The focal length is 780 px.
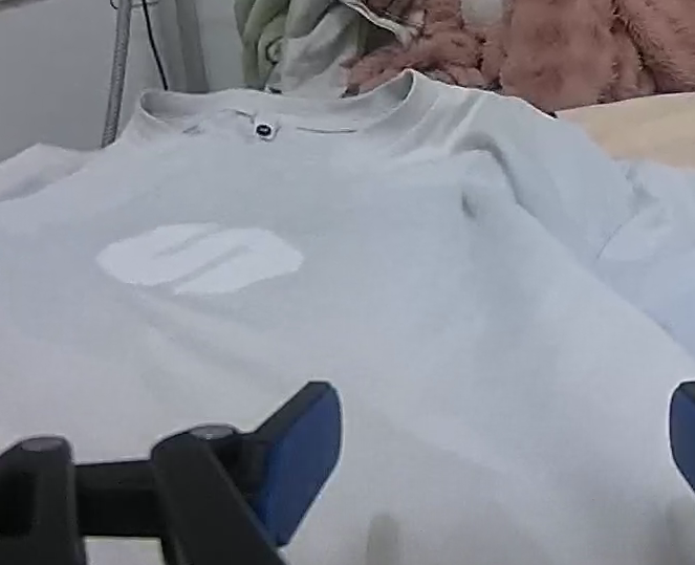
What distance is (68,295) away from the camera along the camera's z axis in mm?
345

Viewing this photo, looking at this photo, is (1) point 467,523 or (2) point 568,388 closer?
(1) point 467,523

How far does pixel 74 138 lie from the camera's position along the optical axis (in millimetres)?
1620

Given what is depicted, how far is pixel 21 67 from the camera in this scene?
1.573 metres

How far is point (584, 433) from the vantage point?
8.57 inches

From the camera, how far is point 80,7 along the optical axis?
1521 millimetres

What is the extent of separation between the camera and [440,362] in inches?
10.51

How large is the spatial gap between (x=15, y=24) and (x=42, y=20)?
7.1 centimetres

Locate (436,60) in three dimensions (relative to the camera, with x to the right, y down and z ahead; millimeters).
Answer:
(119, -309, 1049)

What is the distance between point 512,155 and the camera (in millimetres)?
415

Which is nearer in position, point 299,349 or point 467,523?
point 467,523

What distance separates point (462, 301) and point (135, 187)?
0.760 feet

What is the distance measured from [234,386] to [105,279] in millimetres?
122

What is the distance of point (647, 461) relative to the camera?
199 mm

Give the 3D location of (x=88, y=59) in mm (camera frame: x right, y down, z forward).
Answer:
(-569, -457, 1557)

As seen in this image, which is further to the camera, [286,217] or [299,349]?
[286,217]

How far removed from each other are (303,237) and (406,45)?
751mm

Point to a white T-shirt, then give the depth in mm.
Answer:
(239,317), 310 mm
